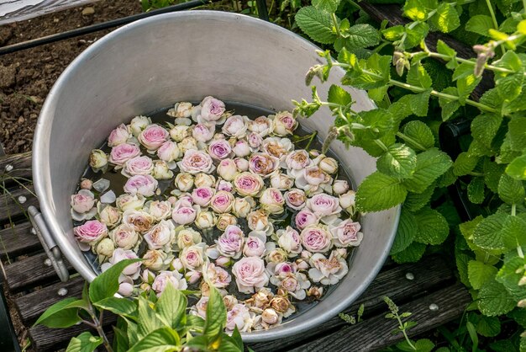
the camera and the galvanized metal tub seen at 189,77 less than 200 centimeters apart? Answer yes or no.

Yes

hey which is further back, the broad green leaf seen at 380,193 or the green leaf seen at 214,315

The broad green leaf

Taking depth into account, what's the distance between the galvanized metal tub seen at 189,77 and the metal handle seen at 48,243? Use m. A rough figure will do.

0.40 meters

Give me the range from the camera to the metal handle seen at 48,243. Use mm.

1199 millimeters

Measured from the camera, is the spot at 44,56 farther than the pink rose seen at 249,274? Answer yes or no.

Yes

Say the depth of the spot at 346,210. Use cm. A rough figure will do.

140 centimeters

